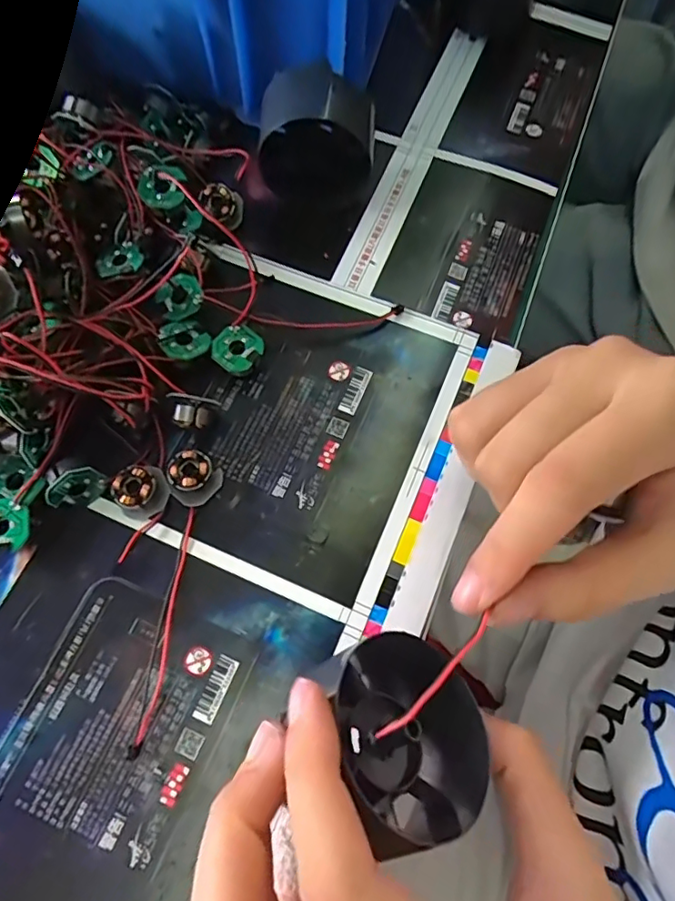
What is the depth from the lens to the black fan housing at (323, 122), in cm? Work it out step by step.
Edge pixels: (316, 61), (316, 200)
True span across the line of sight ~ 6.4 cm
Span in the image = 200 - 61 = 139 px
Focal length ~ 560 px
Depth = focal length * true span / span in the image = 560 * 6.4 / 139 = 25.8 cm
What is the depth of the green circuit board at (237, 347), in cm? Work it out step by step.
Edge pixels: (253, 330), (220, 367)
True span across the line of sight ~ 2.1 cm
Span in the image = sqrt((253 - 220)**2 + (367 - 330)**2) = 50 px
Depth = focal length * true span / span in the image = 560 * 2.1 / 50 = 23.5 cm
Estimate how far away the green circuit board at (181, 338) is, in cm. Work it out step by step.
Edge pixels: (158, 340), (212, 340)
True span across the line of sight ~ 2.2 cm
Span in the image = 212 - 158 = 54 px
Depth = focal length * true span / span in the image = 560 * 2.2 / 54 = 22.8 cm
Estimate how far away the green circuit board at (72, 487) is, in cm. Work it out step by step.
Edge pixels: (45, 488), (108, 484)
True span across the line of sight ~ 2.3 cm
Span in the image = sqrt((108 - 45)**2 + (488 - 484)**2) = 63 px
Depth = focal length * true span / span in the image = 560 * 2.3 / 63 = 20.4 cm
